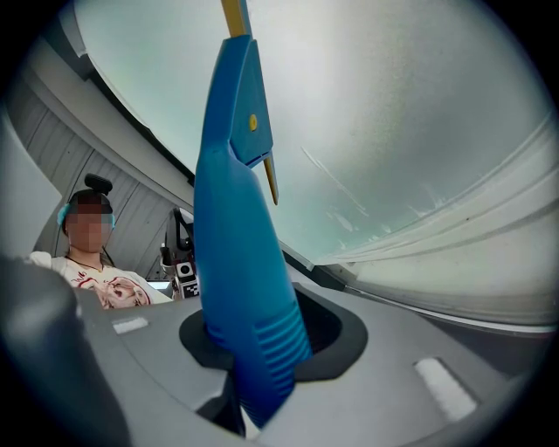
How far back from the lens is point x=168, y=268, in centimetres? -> 22.3 cm
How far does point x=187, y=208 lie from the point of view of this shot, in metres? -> 1.898 m
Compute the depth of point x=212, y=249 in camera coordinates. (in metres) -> 0.056 m
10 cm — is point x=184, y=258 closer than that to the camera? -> nope
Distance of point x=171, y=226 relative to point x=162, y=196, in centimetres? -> 205.9 cm
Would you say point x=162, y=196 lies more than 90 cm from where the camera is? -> yep
